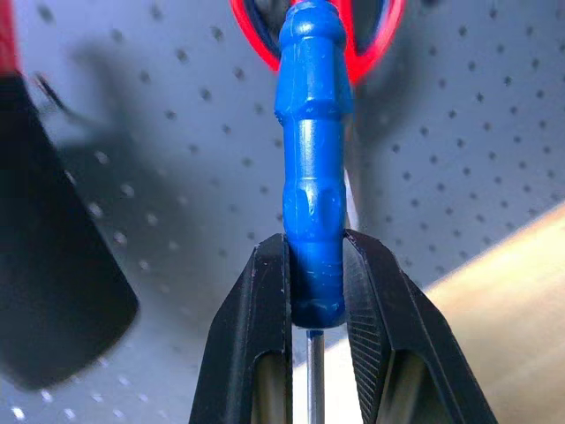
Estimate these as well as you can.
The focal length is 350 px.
Query: Which of these two is further from the camera: the surface at <68, 30>, the surface at <512, 106>?
Result: The surface at <512, 106>
Query: Relative to the surface at <194, 58>, how far back does the surface at <417, 181> sit? No need to be exact. Don't use digits.
Result: Seventy-five millimetres
Query: How far from the camera would you say the surface at <484, 246> is? No need to be exact. Don't use digits.
Result: Three hundred twenty-nine millimetres
Query: How far into the scene is the surface at <248, 189>, counting from the camera? No need to be exact. Don't use digits.
Result: Two hundred fifty-two millimetres
Query: How far is the surface at <512, 106> away from the surface at <297, 224>? No need to be exact. Don't use digits.
Result: Two hundred seventy-seven millimetres
Query: From the camera, how far is the surface at <297, 224>? No need to be exact. Don't use digits.
Result: Ninety-five millimetres
Query: I want to know how far the surface at <194, 58> is from the surface at <417, 181>. No need to be exact. Don't use digits.
Result: One hundred ninety-four millimetres
